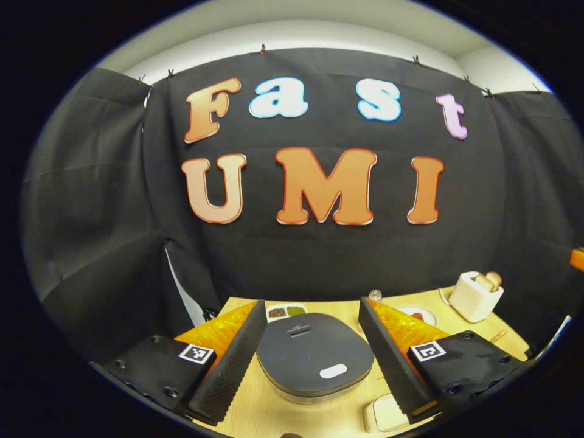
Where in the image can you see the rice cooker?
[313, 359]

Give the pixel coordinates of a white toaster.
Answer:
[474,296]

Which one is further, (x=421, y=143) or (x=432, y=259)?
(x=432, y=259)

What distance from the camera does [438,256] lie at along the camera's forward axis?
0.695 m

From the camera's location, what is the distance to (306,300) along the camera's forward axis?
82.2 cm

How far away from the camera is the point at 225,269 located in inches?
34.44

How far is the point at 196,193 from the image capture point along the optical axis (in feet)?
2.538

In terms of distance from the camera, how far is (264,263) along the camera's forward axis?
2.645ft

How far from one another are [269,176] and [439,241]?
31.20 inches

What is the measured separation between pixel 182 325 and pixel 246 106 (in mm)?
1301

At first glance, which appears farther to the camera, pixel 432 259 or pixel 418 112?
pixel 432 259

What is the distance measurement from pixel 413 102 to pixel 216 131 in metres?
0.833

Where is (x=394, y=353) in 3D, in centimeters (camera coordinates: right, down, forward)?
(4.9, 7.7, 6.4)

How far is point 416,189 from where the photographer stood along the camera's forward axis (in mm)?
646

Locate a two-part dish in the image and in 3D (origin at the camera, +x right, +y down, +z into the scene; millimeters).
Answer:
[285, 312], at (-34, 422, 695)

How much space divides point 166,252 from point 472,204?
1.544 meters

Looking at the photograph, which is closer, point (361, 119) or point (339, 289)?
point (361, 119)

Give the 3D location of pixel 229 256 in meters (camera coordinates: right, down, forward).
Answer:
(-0.284, 0.190, 0.836)

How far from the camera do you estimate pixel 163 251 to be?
840 mm

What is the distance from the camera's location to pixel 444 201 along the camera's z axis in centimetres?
63.7

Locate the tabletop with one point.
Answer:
[283,413]
